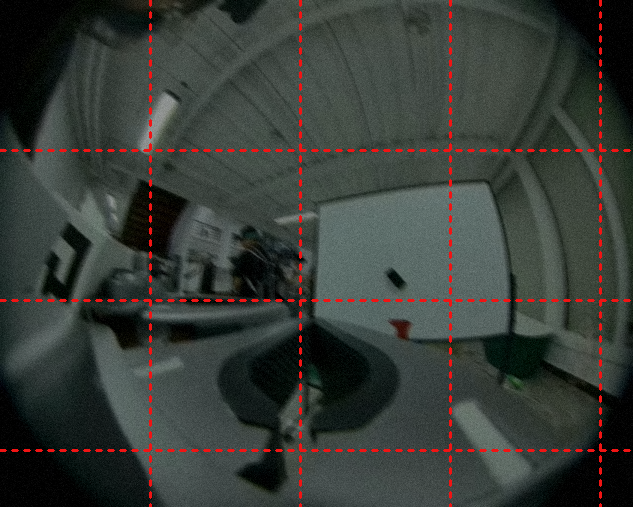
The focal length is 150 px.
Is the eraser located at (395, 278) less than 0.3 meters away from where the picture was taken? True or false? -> false
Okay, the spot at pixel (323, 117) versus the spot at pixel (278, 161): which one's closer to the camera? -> the spot at pixel (323, 117)
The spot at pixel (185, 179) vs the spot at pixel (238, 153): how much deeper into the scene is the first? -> 0.43 meters
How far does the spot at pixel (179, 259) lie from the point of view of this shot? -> 2.42 meters
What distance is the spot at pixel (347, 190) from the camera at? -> 2.47 meters
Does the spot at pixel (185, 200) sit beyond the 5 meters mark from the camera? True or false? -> false
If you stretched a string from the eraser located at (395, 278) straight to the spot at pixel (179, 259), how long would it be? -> 3.65 meters
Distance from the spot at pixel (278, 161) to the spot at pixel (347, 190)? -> 1.24 meters
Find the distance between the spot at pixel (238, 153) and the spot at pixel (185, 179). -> 1.50 meters
